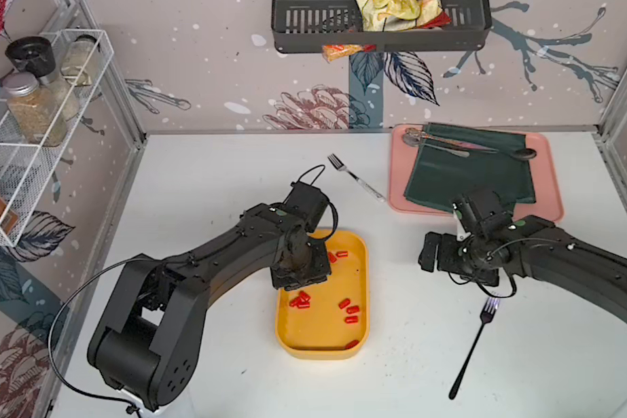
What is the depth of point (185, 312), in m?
0.479
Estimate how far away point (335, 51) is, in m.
0.913
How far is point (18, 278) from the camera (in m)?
0.854
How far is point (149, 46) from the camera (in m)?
1.116
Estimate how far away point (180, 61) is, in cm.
112.3
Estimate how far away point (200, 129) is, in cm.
125.1
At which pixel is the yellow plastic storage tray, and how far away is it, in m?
(328, 319), 0.917 m
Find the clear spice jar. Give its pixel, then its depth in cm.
(81, 54), 87.7 cm
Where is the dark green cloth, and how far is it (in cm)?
(439, 177), 114.9 cm
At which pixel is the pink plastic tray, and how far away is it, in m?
(546, 207), 1.079 m
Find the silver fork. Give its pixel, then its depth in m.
(379, 196), 1.101 m
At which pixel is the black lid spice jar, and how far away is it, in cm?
(34, 54), 74.8 cm
